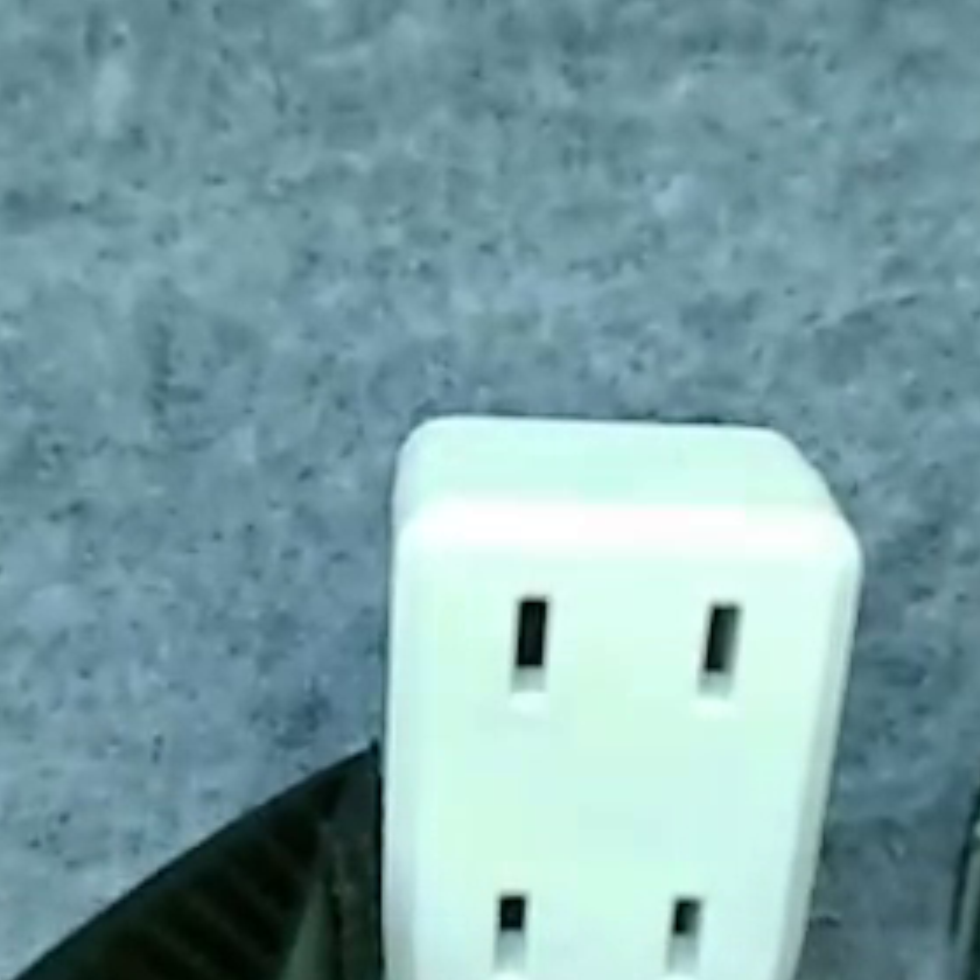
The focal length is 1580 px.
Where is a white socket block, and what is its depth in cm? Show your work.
Pixel: (617, 596)
Edges: (387, 777), (828, 794)
Size in the image = √((828 − 387)² + (794 − 777)²) = 441 px
Real size ≈ 3.0 cm
Distance from the camera = focal length × real size / size in the image = 1580 × 3.0 / 441 = 10.7 cm
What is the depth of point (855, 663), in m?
0.12
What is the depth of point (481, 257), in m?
0.11
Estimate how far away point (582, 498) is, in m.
0.10
